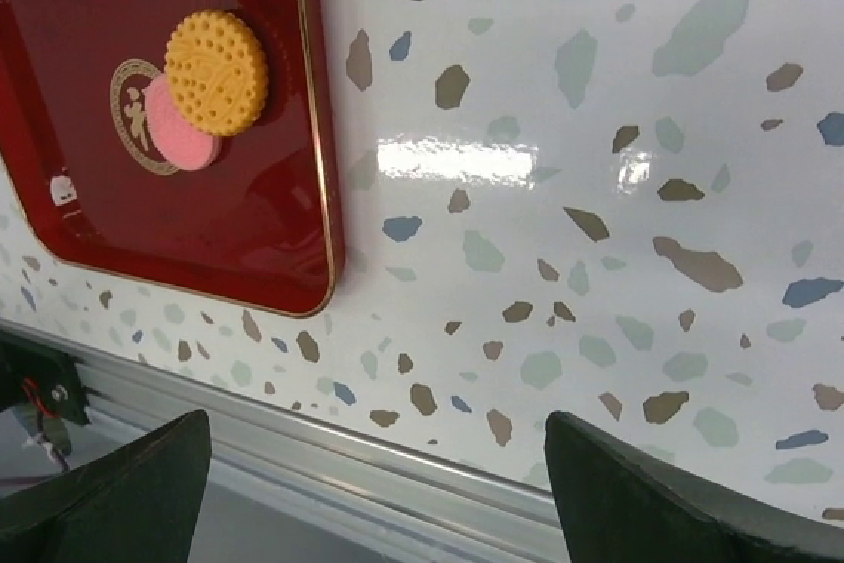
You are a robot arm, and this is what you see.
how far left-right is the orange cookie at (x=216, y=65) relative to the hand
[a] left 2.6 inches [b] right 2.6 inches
a
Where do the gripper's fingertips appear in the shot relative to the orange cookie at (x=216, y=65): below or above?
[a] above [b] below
b
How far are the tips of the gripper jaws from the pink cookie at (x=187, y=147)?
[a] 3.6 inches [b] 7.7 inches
b
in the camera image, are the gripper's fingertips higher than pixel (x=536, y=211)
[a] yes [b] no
b
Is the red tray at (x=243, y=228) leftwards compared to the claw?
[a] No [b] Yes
b
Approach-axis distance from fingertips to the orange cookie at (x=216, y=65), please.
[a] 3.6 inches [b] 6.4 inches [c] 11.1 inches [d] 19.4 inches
b
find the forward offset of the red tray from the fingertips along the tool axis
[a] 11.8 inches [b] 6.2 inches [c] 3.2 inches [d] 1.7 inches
b
